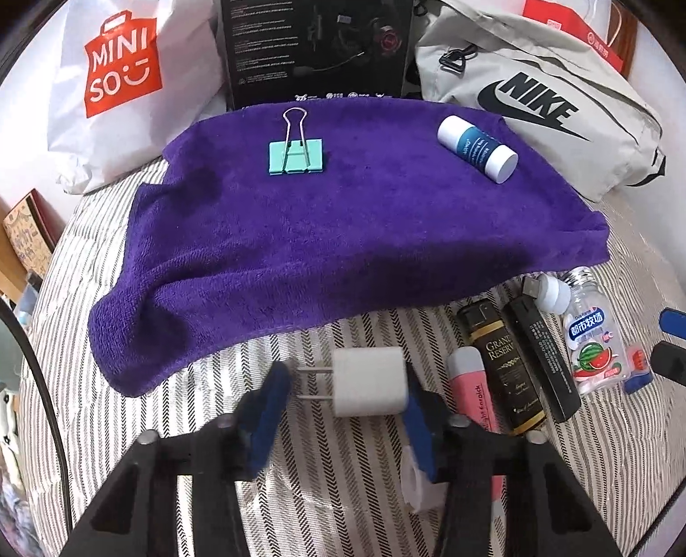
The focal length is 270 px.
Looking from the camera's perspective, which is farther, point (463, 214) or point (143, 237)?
point (463, 214)

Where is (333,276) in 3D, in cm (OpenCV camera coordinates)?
(-0.4, -0.1, 11.0)

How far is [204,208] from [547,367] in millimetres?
230

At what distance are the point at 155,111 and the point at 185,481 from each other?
0.958ft

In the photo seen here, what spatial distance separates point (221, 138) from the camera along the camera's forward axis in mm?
207

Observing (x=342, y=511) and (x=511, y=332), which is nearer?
(x=342, y=511)

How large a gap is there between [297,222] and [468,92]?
0.272m

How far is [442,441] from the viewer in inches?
2.58

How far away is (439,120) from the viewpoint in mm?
245

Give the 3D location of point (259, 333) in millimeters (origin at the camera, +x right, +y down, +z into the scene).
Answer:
(-40, 26, 124)

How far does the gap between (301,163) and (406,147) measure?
102 millimetres

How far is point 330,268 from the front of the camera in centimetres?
10.8

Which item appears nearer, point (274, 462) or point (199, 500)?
point (199, 500)

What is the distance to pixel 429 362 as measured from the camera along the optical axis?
0.401ft

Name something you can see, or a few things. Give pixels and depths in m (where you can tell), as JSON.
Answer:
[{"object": "white plug adapter", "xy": [370, 381], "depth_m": 0.095}, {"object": "Miniso bag", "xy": [120, 76]}, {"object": "teal binder clip", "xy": [297, 156], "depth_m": 0.191}, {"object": "purple towel", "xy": [345, 221], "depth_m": 0.166}, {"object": "black headset box", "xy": [318, 45]}, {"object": "grey Nike bag", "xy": [541, 93]}]

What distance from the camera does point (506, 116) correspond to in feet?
0.767

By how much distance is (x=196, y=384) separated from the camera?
11.2 centimetres

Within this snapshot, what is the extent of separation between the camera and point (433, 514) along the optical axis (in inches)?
3.16
